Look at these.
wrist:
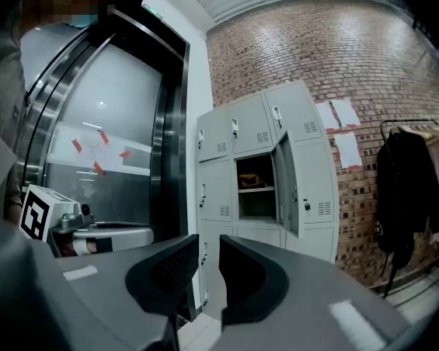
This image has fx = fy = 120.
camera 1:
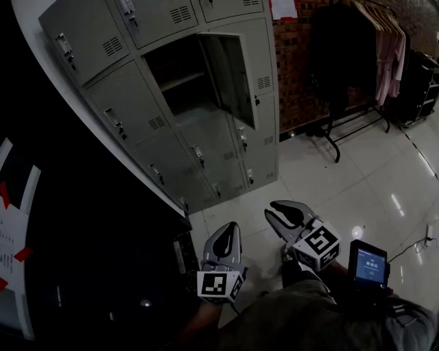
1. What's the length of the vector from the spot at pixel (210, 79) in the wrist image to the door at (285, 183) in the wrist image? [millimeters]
~1962 mm
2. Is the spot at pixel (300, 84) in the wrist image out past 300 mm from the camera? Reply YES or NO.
YES
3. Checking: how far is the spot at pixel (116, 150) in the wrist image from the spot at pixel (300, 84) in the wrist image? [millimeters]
~1301 mm
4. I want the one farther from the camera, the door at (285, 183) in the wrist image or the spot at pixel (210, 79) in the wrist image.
the spot at pixel (210, 79) in the wrist image
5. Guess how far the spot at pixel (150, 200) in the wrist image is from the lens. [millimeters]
~773 mm
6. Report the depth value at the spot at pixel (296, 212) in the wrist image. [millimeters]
~390 mm
